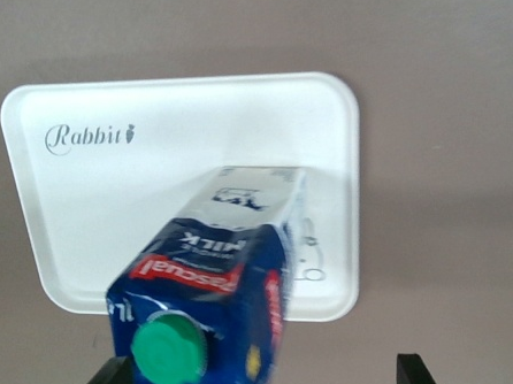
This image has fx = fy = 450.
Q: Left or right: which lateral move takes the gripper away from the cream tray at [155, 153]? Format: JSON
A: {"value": "right"}
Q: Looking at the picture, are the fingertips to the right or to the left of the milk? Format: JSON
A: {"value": "right"}
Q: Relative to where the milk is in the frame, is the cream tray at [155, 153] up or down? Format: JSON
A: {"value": "up"}
